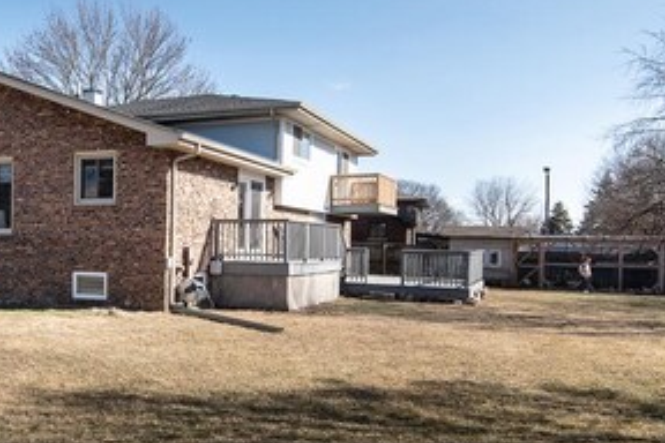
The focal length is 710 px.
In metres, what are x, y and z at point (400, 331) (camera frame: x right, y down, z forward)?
(1.08, 1.88, 12.58)

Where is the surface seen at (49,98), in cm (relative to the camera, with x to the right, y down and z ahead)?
(-592, -261, 1410)

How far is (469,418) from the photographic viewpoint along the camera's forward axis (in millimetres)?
6479

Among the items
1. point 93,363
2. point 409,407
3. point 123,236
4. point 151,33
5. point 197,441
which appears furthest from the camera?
point 151,33

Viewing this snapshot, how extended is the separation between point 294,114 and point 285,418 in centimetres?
1448

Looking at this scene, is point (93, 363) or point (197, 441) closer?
point (197, 441)

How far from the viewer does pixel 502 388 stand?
792cm

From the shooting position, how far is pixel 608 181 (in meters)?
47.5

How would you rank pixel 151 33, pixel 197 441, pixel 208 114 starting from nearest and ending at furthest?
1. pixel 197 441
2. pixel 208 114
3. pixel 151 33

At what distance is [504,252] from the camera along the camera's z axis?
30040mm

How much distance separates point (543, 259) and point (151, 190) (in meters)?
19.5

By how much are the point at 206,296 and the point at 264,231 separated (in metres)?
2.31

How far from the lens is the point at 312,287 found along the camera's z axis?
16.7 m

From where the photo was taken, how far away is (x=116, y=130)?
14.1m

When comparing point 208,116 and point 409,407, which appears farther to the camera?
point 208,116

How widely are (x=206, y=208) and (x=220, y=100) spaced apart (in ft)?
21.6

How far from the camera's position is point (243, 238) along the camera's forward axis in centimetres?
1629

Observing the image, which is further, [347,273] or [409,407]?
[347,273]

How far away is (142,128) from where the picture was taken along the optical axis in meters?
13.4

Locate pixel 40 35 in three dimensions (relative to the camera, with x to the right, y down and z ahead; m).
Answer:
(-15.11, -9.71, 34.87)

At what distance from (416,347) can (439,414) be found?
162 inches

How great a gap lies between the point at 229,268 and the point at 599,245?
59.3 feet

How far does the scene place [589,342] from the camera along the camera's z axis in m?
12.4
